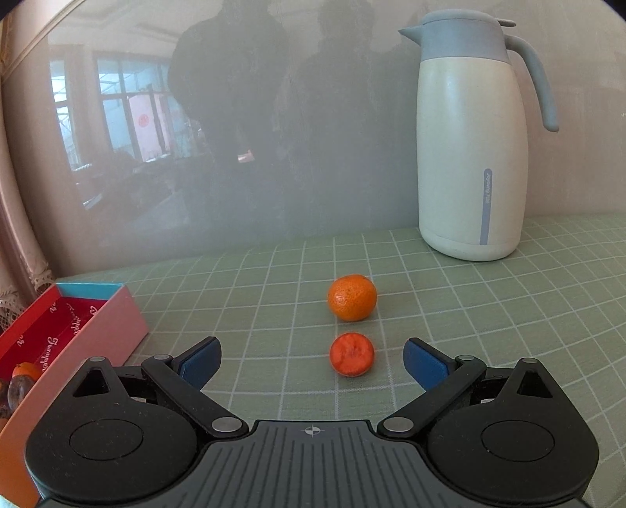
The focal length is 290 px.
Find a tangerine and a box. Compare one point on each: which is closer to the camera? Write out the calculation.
Tangerine: pixel (353, 295), depth: about 22.9 cm
Box: pixel (77, 321), depth: about 29.8 cm
Comparison: 22.9 < 29.8
Answer: tangerine
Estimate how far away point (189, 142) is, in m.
0.369
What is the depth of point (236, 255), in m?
0.385
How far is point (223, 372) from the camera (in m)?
0.215
